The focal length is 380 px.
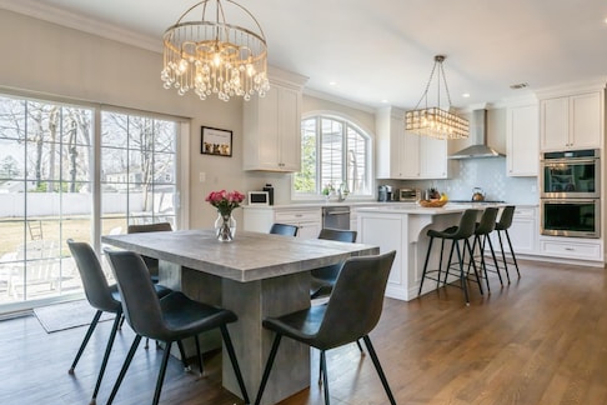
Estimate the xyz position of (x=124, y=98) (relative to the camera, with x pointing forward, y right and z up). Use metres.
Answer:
(3.90, -1.80, 1.06)

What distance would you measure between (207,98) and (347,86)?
7.08 feet

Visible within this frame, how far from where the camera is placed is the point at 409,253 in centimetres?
376

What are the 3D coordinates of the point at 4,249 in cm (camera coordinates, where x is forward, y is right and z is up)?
(340, -255, -39)

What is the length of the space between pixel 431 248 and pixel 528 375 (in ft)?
6.38

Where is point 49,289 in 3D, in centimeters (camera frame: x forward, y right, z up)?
(365, -232, -79)

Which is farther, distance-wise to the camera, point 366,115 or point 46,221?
point 366,115

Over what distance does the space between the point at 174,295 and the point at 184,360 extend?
0.46m

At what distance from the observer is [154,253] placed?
7.04ft

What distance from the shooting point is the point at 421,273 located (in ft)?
13.1

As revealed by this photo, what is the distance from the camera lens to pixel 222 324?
1876mm

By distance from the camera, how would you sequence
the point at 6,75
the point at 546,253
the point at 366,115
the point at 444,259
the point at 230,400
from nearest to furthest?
the point at 230,400
the point at 6,75
the point at 444,259
the point at 546,253
the point at 366,115

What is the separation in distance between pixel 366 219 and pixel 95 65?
308cm

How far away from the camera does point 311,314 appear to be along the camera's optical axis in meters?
1.97

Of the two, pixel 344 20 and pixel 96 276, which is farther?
pixel 344 20

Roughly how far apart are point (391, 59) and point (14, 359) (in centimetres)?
434

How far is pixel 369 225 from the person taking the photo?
159 inches

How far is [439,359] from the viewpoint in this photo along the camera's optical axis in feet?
8.09

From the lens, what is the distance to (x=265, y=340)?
6.32ft

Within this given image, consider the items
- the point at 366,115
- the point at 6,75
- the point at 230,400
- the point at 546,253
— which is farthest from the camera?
the point at 366,115

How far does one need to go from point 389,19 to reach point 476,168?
4.46m

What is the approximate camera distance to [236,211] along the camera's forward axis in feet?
16.6

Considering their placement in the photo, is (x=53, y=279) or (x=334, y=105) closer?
(x=53, y=279)
